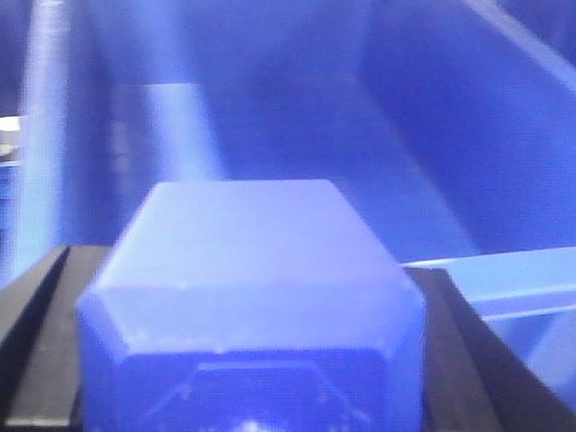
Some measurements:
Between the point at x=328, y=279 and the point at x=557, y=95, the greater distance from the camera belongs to the point at x=557, y=95.
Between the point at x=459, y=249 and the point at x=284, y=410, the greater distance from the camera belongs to the point at x=459, y=249.
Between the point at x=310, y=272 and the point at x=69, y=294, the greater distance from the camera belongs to the point at x=69, y=294.
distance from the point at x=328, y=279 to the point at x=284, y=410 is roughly 17 mm
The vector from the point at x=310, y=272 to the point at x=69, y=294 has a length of 45 mm.
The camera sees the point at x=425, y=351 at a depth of 90 mm.
